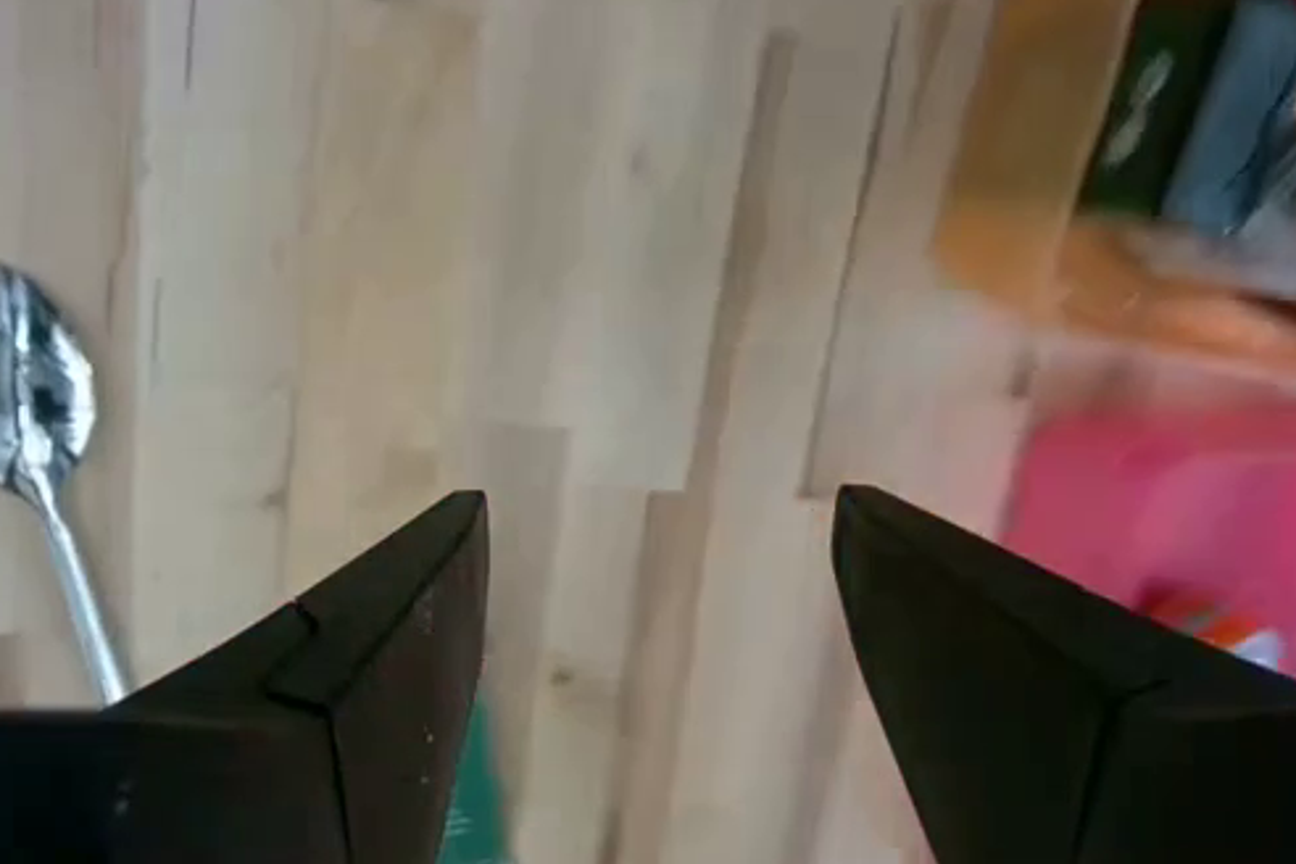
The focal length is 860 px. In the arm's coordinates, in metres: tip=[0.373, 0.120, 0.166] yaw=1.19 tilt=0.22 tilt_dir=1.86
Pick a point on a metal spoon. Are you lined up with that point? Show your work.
Metal spoon: at (9, 364)
Spot straight below the gripper: (537, 327)
Gap right in the picture ≈ -0.152 m
Gap up in the picture ≈ -0.004 m
Picture right, in the arm's axes = (cos(yaw), sin(yaw)) = (cos(1.19), sin(1.19)) = (0.372, 0.928)
Picture up, in the arm's axes = (-sin(yaw), cos(yaw)) = (-0.928, 0.372)
Move = gap right × picture right + gap up × picture up = -0.152 × (0.372, 0.928) + (-0.004) × (-0.928, 0.372) = (-0.053, -0.143) m
Goal = tip + move = (0.373, 0.120) + (-0.053, -0.143) = (0.320, -0.023) m
Length of the move = √((-0.053)² + (-0.143)²) = 0.153 m
Lined up (within 0.02 m)? 0.153 ≥ 0.02, so no
